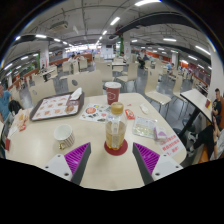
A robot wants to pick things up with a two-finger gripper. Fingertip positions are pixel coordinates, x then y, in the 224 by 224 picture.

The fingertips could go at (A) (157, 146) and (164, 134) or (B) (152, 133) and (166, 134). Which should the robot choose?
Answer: B

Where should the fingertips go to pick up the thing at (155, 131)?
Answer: [[151, 131], [167, 134]]

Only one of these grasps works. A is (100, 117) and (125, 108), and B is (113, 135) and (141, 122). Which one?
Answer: A

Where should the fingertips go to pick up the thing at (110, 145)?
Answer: [[102, 117], [130, 113]]

